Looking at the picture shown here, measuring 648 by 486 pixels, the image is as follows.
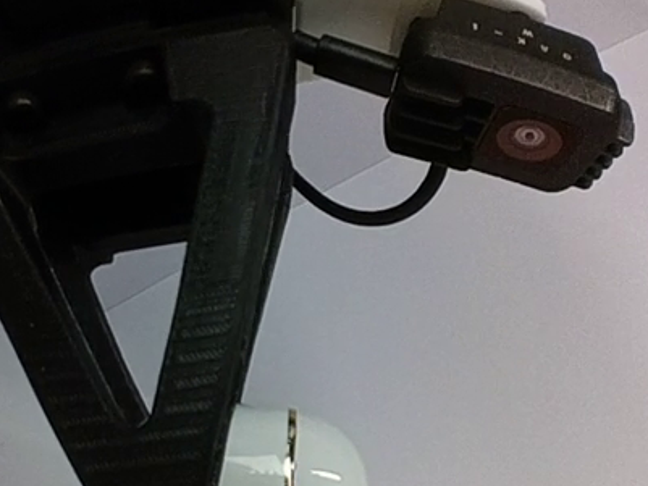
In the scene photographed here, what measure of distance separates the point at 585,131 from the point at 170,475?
10.6 cm

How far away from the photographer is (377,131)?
2.132 feet

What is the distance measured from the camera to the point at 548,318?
52.2cm

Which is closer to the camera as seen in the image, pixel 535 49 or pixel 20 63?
pixel 20 63

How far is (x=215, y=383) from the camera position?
0.076 metres

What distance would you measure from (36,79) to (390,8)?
0.243 ft

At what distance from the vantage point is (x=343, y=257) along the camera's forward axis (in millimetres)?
639

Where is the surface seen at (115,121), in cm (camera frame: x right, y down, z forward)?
(-3.4, -2.1, 8.6)

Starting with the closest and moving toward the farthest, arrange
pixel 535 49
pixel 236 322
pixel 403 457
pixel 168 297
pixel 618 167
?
1. pixel 236 322
2. pixel 535 49
3. pixel 403 457
4. pixel 618 167
5. pixel 168 297

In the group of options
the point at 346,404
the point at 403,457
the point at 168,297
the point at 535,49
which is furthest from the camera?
the point at 168,297

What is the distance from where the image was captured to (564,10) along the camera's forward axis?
1.988ft

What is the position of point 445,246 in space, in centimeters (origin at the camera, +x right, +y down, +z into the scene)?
(13.3, 0.2, 60.4)

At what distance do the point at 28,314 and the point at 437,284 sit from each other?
21.01 inches

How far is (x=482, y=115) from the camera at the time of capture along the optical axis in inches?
4.54

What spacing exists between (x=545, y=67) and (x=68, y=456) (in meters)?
0.113

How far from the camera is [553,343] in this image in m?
0.507

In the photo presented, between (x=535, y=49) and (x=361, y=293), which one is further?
(x=361, y=293)

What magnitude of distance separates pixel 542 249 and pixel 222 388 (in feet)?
1.788

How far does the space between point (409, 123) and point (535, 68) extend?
0.031 metres

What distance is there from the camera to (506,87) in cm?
10.7

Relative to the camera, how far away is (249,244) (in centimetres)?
8.1

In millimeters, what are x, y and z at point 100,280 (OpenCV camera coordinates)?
(-282, 45, 664)

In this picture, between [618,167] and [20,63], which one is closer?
[20,63]
